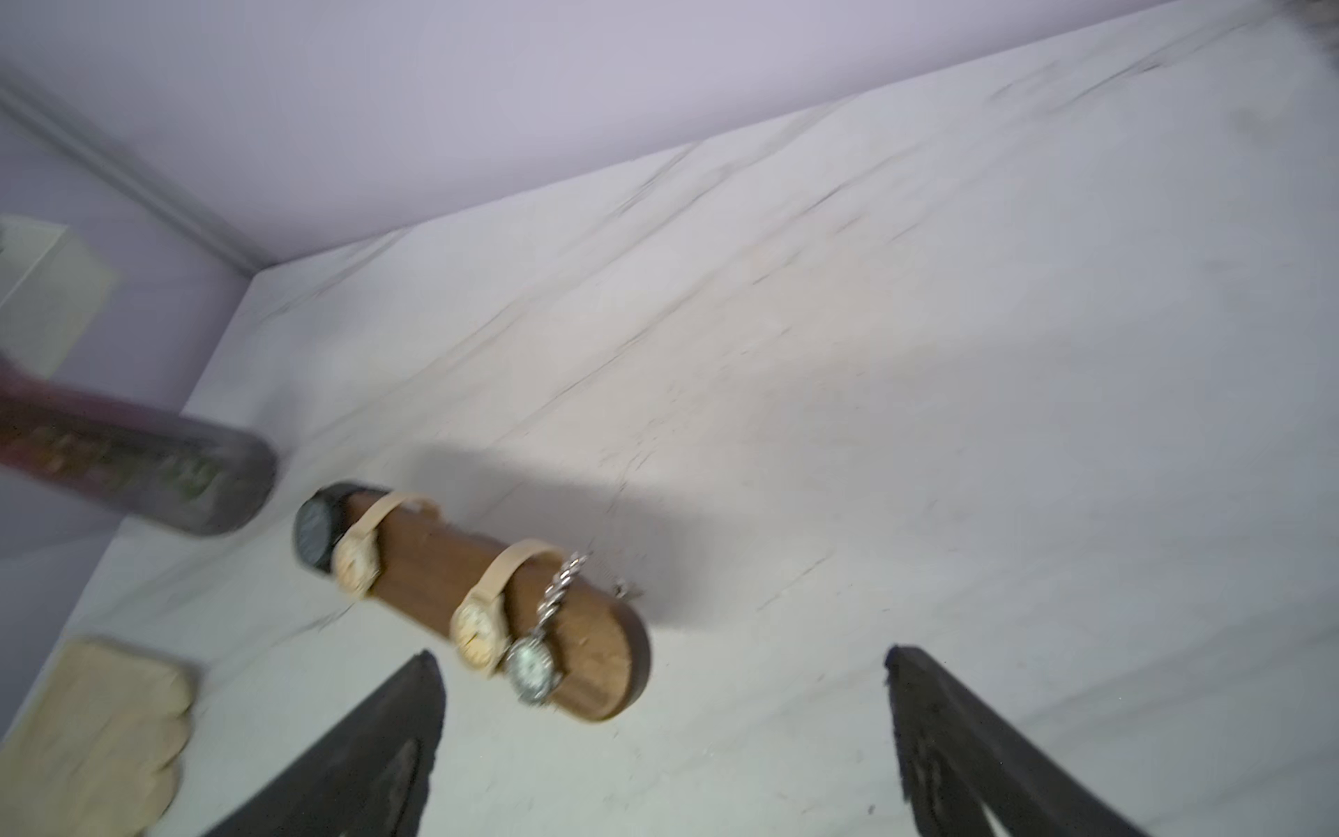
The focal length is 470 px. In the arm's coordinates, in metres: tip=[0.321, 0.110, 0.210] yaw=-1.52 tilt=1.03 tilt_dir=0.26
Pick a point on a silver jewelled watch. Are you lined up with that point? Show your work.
Silver jewelled watch: pixel (532, 667)
Going straight down, the gripper lands at: (781, 696)
Error right in the picture ≈ -0.102 m
Error up in the picture ≈ 0.009 m
Picture right, in the arm's axes = (cos(yaw), sin(yaw)) = (cos(-1.52), sin(-1.52)) = (0.051, -0.999)
Picture up, in the arm's axes = (-sin(yaw), cos(yaw)) = (0.999, 0.051)
Move = error right × picture right + error up × picture up = -0.102 × (0.051, -0.999) + 0.009 × (0.999, 0.051) = (0.004, 0.102) m
New position = tip + move = (0.321, 0.110) + (0.004, 0.102) = (0.325, 0.212) m
Distance to move = √(0.004² + 0.102²) = 0.102 m
Lined up (within 0.02 m)? 0.102 ≥ 0.02, so no
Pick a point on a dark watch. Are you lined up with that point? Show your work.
Dark watch: pixel (323, 521)
Going straight down, the gripper lands at: (781, 696)
Error right in the picture ≈ -0.258 m
Error up in the picture ≈ 0.085 m
Picture right, in the arm's axes = (cos(yaw), sin(yaw)) = (cos(-1.52), sin(-1.52)) = (0.051, -0.999)
Picture up, in the arm's axes = (-sin(yaw), cos(yaw)) = (0.999, 0.051)
Move = error right × picture right + error up × picture up = -0.258 × (0.051, -0.999) + 0.085 × (0.999, 0.051) = (0.072, 0.262) m
New position = tip + move = (0.321, 0.110) + (0.072, 0.262) = (0.393, 0.372) m
Distance to move = √(0.072² + 0.262²) = 0.272 m
Lined up (within 0.02 m)? 0.272 ≥ 0.02, so no
